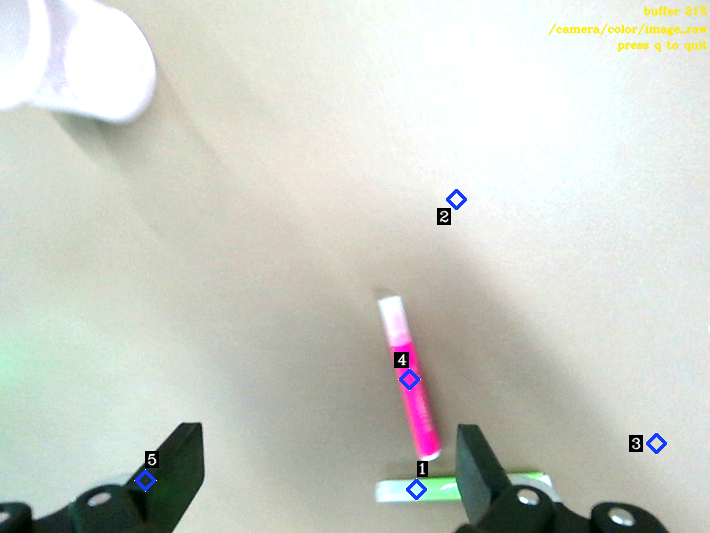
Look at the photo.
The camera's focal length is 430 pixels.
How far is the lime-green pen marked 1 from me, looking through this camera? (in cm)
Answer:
34.3
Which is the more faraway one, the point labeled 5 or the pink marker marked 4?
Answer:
pink marker marked 4
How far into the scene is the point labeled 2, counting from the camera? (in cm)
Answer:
30.1
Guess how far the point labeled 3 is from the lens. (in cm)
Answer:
29.8
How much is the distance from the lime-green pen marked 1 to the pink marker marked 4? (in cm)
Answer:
9.5
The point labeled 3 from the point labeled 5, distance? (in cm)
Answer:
32.9
